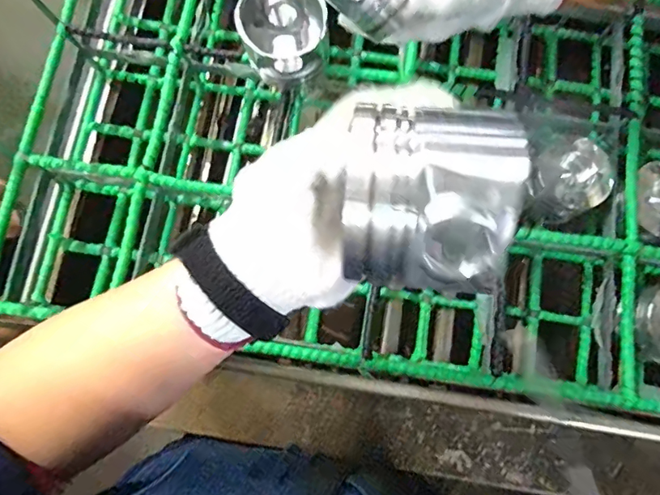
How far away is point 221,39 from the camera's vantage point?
65.9 cm

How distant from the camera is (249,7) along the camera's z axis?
0.49 meters

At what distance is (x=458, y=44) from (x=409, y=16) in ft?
1.00

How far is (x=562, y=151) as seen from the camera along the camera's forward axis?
53.7cm

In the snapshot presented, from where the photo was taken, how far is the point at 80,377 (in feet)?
0.90

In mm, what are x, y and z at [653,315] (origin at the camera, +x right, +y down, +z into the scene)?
(358, 75, 525)

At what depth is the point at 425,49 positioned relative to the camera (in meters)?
0.66

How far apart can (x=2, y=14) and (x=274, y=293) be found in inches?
72.65

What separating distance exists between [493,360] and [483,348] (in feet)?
0.06

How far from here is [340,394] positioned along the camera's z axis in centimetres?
55.0

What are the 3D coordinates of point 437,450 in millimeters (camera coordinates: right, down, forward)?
(119, 221, 543)

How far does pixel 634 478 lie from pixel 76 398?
57.1 centimetres

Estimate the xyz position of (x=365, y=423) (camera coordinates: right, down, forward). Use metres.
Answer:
(0.041, 0.192, 0.548)

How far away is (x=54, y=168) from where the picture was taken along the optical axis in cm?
54.9

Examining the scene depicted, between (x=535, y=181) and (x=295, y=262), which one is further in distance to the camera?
(x=535, y=181)

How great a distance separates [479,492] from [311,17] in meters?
0.54

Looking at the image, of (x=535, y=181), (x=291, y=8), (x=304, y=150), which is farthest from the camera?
(x=535, y=181)

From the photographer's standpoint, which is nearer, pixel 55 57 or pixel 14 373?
pixel 14 373

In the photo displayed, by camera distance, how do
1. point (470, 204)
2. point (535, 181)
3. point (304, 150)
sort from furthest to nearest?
point (535, 181)
point (304, 150)
point (470, 204)

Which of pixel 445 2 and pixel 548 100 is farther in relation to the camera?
pixel 548 100

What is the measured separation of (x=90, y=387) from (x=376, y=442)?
1.152ft

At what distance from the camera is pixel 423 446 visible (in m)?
0.54

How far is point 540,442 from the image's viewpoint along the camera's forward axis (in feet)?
1.78
